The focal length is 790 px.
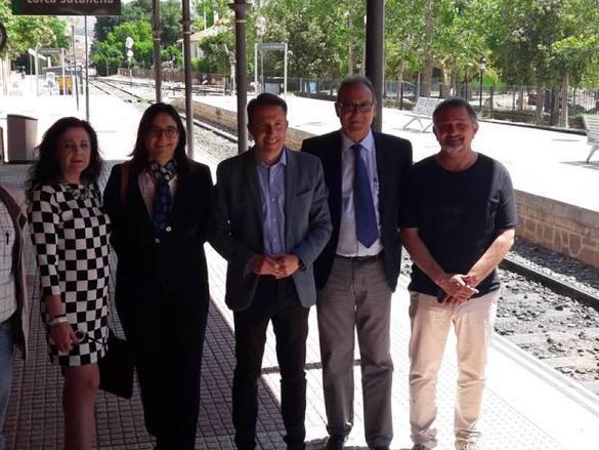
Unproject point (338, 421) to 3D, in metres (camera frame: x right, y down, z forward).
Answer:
(0.19, 0.96, 3.88)

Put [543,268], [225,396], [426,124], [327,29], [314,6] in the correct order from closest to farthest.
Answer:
[225,396] < [543,268] < [426,124] < [314,6] < [327,29]

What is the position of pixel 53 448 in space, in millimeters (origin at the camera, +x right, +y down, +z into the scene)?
(-1268, 1154, 4013)

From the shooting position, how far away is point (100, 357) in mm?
3285

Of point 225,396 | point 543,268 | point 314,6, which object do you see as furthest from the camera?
point 314,6

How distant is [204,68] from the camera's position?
6854cm

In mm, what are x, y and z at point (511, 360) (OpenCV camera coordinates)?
(1449, 927, 5537)

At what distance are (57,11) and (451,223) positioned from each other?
13085 mm

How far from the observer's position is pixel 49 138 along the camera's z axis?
10.1 ft

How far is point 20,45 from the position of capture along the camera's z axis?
3681 centimetres

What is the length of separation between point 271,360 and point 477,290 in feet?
6.76

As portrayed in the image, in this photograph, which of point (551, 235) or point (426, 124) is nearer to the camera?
point (551, 235)

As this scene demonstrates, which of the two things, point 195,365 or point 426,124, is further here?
point 426,124

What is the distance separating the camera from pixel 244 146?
9.62m

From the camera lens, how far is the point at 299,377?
12.1ft

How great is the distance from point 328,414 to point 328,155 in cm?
128

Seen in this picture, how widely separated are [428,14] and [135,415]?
32.5m

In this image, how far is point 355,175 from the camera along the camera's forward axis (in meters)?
3.67

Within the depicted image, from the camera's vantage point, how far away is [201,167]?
137 inches

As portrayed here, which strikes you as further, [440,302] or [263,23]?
[263,23]

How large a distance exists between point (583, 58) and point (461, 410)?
81.4 ft

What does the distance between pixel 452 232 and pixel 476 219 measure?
12cm

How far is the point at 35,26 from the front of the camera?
118 feet
